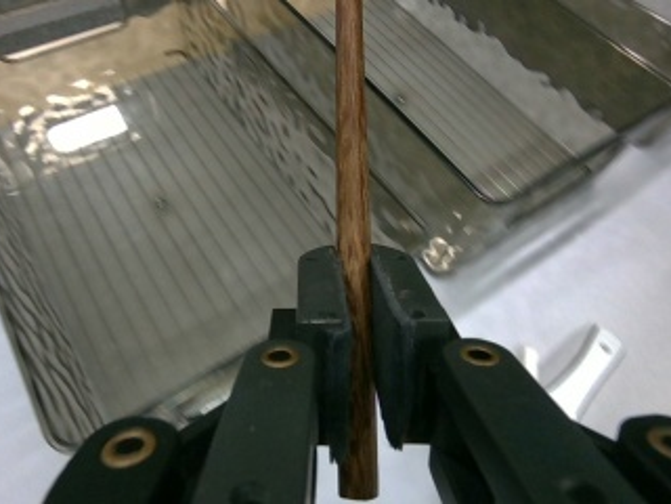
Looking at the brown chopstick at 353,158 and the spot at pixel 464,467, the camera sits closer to the spot at pixel 464,467.
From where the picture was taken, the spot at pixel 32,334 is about 166 mm away.
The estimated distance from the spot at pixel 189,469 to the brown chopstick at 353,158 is 84 mm.
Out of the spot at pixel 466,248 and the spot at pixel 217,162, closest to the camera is the spot at pixel 466,248.
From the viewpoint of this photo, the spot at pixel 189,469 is 61 mm away.
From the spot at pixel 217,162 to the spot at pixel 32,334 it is 157 mm.
